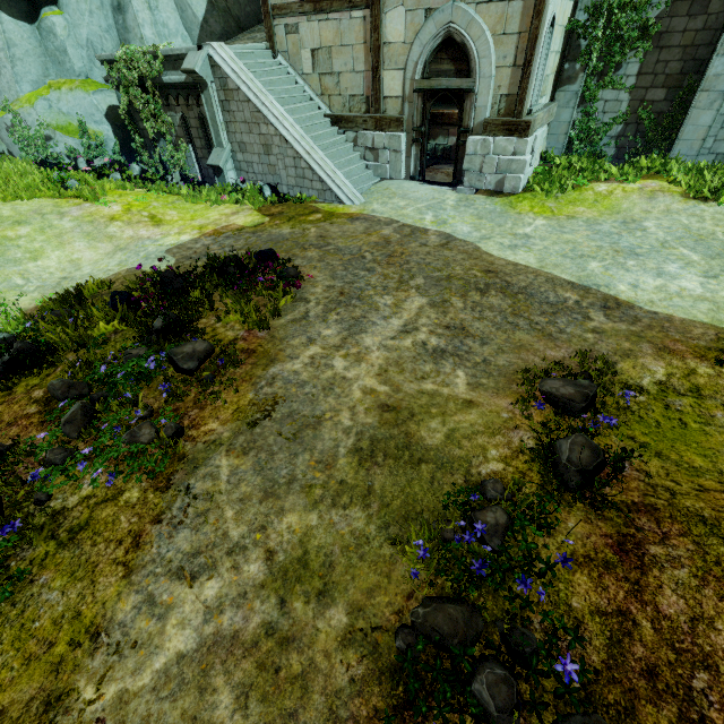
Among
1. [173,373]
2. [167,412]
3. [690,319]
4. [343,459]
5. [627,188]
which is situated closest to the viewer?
[343,459]

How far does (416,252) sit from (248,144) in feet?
24.2

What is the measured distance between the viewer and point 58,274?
27.5 ft

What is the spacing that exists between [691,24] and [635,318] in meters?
10.6

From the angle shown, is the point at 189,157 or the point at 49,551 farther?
the point at 189,157

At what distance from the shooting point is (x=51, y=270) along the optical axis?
27.5ft

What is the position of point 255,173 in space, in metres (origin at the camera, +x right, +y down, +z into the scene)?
(-3.53, -6.22, 11.96)

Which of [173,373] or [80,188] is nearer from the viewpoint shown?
[173,373]

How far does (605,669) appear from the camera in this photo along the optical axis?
96.0 inches

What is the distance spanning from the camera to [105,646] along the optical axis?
110 inches

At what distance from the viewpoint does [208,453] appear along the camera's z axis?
4.14m

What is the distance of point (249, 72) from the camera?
10.6m

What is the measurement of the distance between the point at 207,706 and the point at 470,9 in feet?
43.5

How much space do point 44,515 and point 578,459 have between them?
5.32 m

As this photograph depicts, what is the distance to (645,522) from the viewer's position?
10.5ft

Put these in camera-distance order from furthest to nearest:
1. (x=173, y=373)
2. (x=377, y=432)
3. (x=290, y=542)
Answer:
(x=173, y=373) > (x=377, y=432) > (x=290, y=542)

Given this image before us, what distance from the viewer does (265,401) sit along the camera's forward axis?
4.74 m

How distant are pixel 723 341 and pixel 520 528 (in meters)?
4.76

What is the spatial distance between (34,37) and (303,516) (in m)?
21.0

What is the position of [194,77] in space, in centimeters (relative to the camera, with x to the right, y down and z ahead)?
(-496, -839, 1068)

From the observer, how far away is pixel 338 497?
366 cm

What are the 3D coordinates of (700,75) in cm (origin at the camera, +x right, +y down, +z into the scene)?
(970, -821, 1037)
